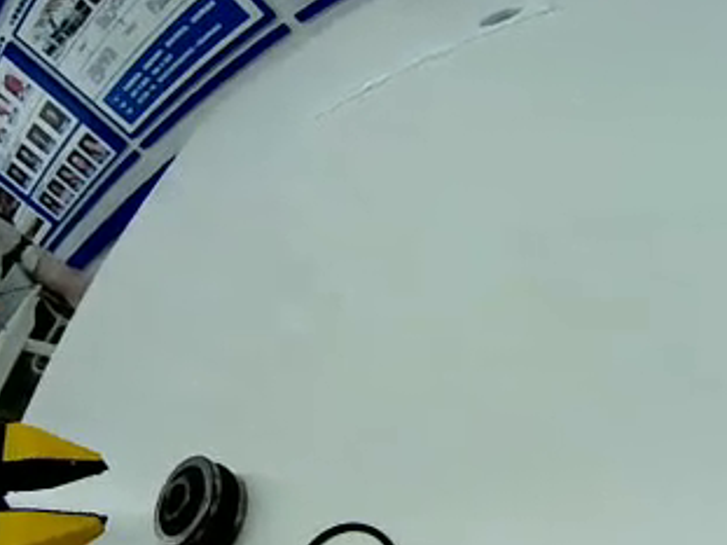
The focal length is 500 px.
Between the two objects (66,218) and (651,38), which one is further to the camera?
(66,218)

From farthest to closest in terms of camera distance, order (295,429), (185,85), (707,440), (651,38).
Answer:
(185,85), (651,38), (295,429), (707,440)

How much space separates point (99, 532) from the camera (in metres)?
0.148

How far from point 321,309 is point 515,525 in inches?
5.75

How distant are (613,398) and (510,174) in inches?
5.03

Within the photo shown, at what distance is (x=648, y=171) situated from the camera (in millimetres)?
170

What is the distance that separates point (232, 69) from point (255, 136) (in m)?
1.941

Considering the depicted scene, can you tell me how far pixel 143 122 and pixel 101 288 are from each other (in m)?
2.240

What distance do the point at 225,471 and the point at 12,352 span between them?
1917mm

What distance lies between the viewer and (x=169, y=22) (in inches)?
80.94

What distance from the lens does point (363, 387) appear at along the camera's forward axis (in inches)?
7.20

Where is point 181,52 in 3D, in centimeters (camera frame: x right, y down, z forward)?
(-87.7, -114.4, 218.6)

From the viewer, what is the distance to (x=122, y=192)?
2.897m

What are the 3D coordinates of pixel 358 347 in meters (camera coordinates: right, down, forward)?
(-0.002, 0.031, 0.200)

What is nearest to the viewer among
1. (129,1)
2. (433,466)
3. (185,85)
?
(433,466)

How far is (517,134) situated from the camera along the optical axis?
0.241 m

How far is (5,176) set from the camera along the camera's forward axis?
9.079 ft

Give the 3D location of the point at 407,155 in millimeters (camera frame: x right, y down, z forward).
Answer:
(27, -72, 297)

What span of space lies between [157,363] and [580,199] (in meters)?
0.285

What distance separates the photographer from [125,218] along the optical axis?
3.068 meters

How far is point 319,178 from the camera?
0.357 metres

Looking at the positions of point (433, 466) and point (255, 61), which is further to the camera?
point (255, 61)

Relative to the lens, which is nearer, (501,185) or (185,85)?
(501,185)
